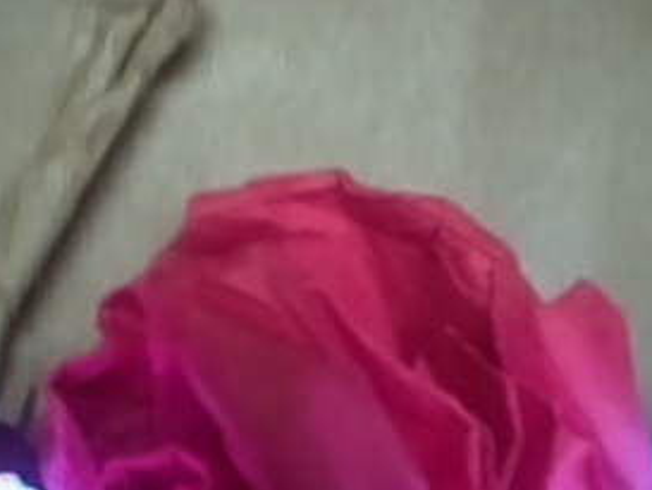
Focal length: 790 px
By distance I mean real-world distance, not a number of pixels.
1. I'd like to know the distance between the spot at (273,41) and the spot at (158,5).
1.2 cm
2. In this picture, how far from the camera is the spot at (531,130)?
8.3 cm
3. What's the camera depth reading for the spot at (531,185)?
8.2 cm
4. Guess how far the spot at (622,70) is from the lens.
8.4 cm
5. How far does the camera sit from the spot at (567,44)?
8.4 cm
6. If I drew a straight line from the spot at (622,70) to the spot at (323,180), how long would it be?
3.6 cm
